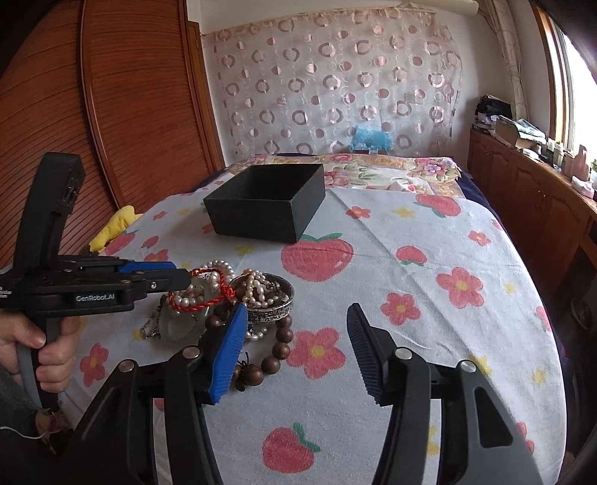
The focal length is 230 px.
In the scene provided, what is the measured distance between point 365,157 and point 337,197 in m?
1.10

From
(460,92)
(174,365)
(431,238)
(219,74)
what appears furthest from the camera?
(219,74)

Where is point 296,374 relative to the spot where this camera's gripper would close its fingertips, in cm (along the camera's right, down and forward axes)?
(-0.2, 5.2, 2.0)

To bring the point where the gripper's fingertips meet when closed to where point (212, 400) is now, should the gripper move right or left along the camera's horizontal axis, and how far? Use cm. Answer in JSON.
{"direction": "left", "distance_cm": 2.8}

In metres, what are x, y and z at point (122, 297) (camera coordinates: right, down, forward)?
(-0.101, 0.026, 0.103)

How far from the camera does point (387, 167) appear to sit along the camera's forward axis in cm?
117.2

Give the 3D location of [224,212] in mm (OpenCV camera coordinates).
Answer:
(-93, -50, 279)

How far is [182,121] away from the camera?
1014 mm

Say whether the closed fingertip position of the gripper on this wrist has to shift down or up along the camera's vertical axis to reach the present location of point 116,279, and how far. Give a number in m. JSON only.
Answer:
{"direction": "up", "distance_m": 0.020}

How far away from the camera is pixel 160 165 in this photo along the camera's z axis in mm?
938

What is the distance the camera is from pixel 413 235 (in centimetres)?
25.4

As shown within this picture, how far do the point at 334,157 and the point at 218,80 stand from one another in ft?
5.10

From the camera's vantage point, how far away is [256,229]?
277 millimetres

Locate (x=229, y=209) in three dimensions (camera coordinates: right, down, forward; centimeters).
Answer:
(-8.4, -5.2, 27.1)

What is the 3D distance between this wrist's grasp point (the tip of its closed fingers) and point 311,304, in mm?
71

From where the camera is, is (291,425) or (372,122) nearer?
(291,425)

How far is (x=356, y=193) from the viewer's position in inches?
14.07

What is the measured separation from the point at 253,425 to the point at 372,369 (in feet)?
0.34

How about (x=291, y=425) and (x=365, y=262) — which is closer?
(x=291, y=425)

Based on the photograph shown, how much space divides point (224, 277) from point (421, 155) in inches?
83.97

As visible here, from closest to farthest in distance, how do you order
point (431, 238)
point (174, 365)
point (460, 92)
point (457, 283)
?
point (174, 365) < point (457, 283) < point (431, 238) < point (460, 92)

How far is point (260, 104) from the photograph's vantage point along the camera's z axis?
6.024 feet

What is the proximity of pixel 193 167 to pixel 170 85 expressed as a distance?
0.53 meters

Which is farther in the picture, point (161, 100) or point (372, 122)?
point (372, 122)

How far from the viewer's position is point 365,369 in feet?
0.27

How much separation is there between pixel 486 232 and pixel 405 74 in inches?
76.15

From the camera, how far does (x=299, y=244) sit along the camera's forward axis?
269 mm
